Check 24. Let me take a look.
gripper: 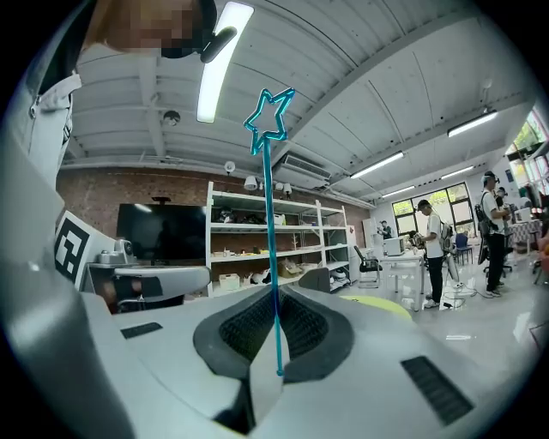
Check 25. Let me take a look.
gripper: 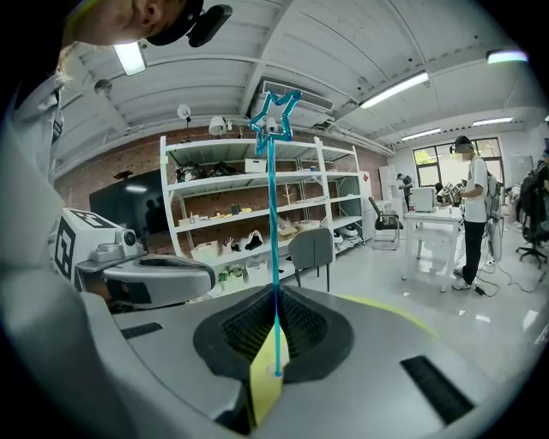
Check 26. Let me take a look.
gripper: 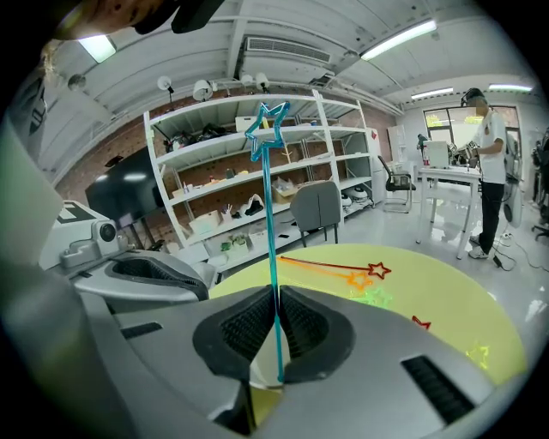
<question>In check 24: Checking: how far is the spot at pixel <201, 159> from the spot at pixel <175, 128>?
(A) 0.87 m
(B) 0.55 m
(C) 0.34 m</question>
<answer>A</answer>
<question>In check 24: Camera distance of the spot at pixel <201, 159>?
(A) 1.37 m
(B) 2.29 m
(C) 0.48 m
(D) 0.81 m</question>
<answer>B</answer>
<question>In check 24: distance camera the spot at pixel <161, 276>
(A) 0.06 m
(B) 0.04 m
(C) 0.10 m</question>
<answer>C</answer>
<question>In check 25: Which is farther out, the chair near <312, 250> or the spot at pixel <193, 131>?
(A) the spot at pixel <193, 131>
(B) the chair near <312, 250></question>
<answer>A</answer>
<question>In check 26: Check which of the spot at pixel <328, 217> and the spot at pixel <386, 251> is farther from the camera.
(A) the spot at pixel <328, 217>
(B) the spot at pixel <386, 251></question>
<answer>A</answer>
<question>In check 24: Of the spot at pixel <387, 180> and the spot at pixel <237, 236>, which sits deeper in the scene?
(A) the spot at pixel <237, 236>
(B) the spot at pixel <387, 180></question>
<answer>B</answer>
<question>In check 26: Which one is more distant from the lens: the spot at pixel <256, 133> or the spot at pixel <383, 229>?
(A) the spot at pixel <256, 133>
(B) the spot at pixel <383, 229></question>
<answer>B</answer>
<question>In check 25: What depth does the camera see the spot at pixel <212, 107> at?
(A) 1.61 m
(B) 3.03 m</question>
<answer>A</answer>
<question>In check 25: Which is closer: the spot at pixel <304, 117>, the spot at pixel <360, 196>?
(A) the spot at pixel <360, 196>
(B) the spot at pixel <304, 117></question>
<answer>B</answer>
